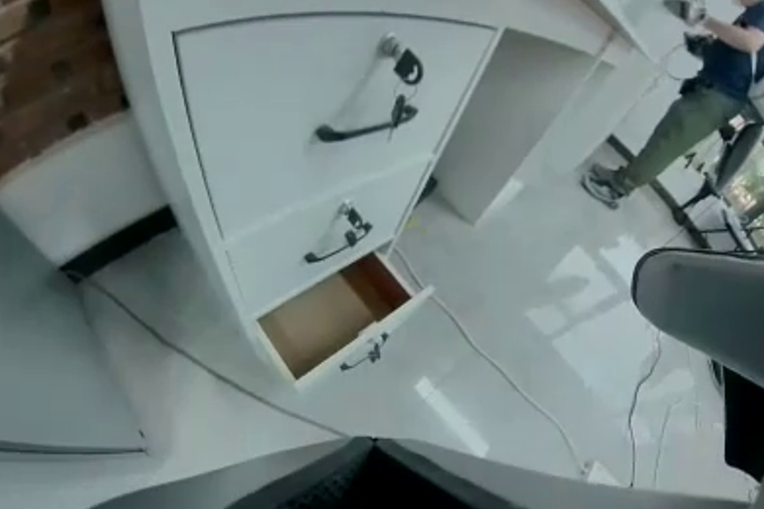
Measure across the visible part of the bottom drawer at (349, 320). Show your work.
Actual size ≈ 30.5 cm
Opposite edges: (277, 363), (406, 288)
Size in pixels = sqrt((406 - 277)^2 + (363 - 288)^2) = 149 px
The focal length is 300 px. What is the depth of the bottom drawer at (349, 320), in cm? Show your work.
Distance = focal length * actual size / size in pixels = 300 * 30.5 / 149 = 61.4 cm
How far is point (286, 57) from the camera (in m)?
0.15
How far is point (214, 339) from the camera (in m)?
0.66
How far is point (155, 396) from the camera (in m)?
0.57
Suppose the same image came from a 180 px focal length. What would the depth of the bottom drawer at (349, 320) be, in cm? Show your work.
Distance = focal length * actual size / size in pixels = 180 * 30.5 / 149 = 36.8 cm
